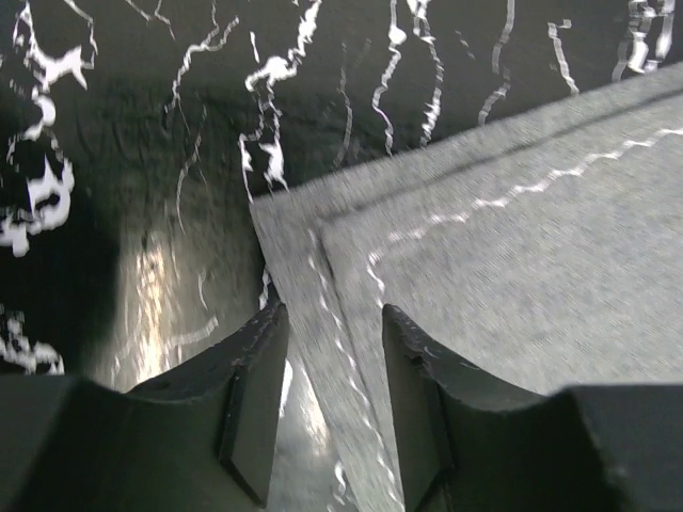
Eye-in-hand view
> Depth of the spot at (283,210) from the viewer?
185 millimeters
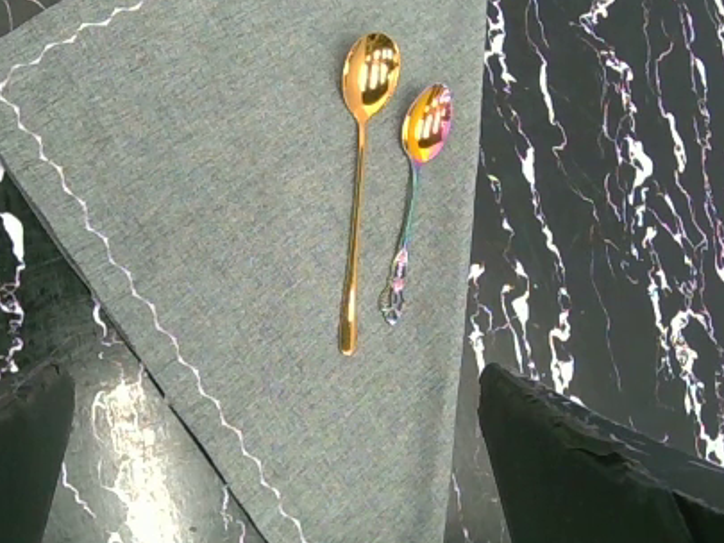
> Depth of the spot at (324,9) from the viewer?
466 millimeters
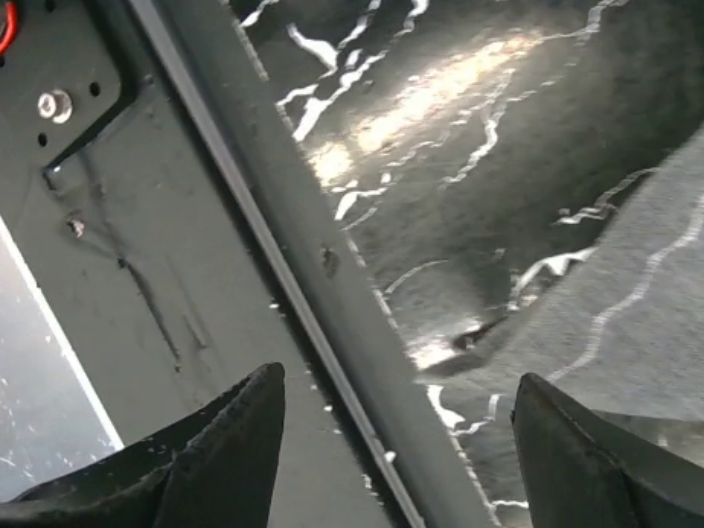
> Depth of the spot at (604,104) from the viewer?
188 millimeters
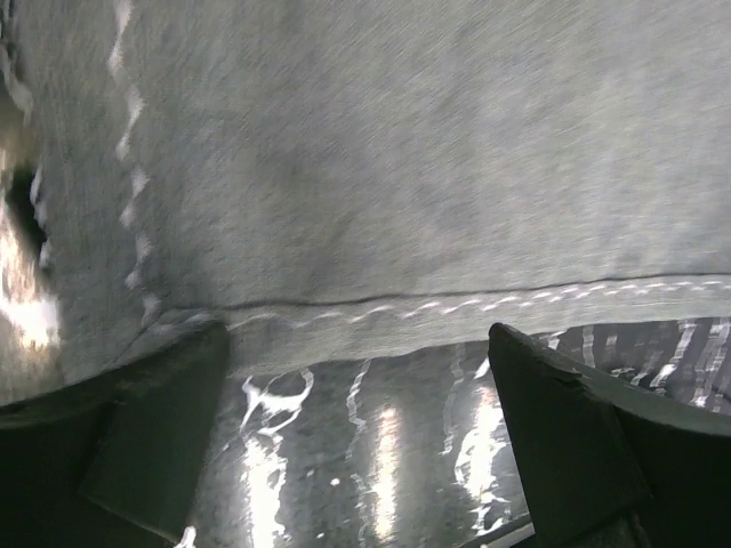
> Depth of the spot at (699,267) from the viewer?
289 millimeters
